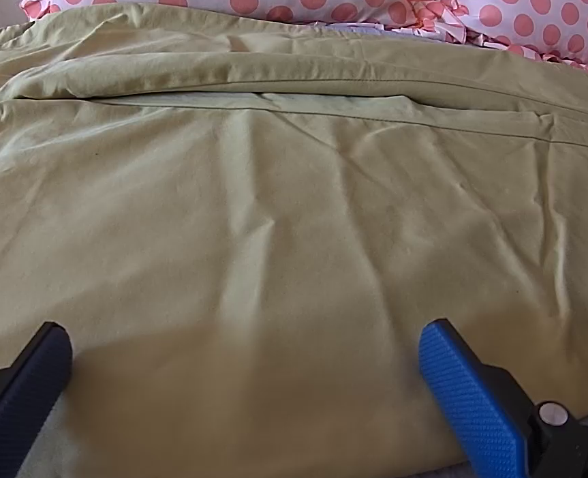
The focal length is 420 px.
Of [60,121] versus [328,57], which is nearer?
[60,121]

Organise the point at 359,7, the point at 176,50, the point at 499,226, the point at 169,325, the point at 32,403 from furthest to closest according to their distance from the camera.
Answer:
1. the point at 359,7
2. the point at 176,50
3. the point at 499,226
4. the point at 169,325
5. the point at 32,403

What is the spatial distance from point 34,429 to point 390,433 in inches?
3.45

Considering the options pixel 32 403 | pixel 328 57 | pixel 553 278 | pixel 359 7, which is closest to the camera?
pixel 32 403

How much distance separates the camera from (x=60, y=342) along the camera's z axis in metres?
0.097

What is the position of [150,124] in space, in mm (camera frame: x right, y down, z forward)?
(-77, -62, 211)

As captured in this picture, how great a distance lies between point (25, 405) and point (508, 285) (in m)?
0.155

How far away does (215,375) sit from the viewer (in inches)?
4.30

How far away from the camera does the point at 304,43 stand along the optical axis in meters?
0.296

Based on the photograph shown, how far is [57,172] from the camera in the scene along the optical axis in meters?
0.172

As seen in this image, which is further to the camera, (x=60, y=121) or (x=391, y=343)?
(x=60, y=121)

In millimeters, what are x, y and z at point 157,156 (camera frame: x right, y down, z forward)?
(-65, -39, 190)

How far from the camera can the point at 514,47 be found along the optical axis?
0.412 m

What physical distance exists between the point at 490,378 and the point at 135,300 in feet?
0.343

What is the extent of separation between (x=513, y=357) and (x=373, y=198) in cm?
8.8

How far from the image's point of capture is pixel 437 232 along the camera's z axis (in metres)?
0.160

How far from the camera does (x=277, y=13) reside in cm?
38.6

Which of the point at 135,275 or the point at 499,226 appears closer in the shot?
the point at 135,275

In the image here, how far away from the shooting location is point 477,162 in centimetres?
20.8

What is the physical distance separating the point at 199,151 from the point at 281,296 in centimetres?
9.5

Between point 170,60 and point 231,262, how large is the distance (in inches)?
6.04

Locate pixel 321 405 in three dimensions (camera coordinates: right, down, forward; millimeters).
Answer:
(8, 44, 104)

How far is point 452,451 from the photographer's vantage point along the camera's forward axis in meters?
0.094
